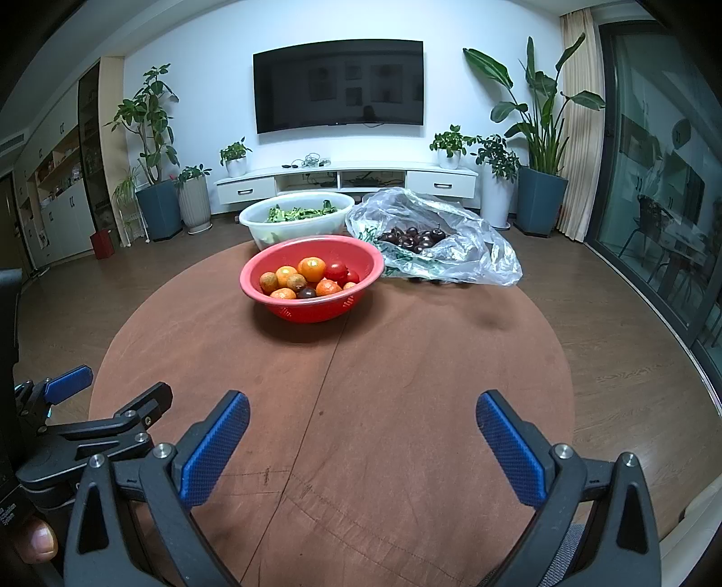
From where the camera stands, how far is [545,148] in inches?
57.47

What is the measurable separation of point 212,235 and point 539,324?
229.6cm

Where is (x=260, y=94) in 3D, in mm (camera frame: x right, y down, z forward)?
(-816, -1760, 1590)

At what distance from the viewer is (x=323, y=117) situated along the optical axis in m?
1.758

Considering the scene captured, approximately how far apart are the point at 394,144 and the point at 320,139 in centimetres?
59.7

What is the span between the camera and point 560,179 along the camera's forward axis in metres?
1.492

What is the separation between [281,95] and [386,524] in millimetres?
2464

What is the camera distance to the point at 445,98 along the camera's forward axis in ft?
5.304

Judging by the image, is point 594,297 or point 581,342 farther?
point 594,297

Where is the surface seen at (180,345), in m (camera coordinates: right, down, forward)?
(-0.245, 0.042, 0.315)

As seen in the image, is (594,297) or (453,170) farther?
(453,170)

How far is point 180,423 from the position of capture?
22.3 cm

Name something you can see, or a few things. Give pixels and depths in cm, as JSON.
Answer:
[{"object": "round table", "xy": [406, 384], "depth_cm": 27.1}]

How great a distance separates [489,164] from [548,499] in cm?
219.5

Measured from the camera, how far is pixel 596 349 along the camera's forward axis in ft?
2.957

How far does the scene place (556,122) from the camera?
50.97 inches

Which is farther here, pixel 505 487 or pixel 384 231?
pixel 384 231

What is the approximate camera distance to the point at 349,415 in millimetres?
243
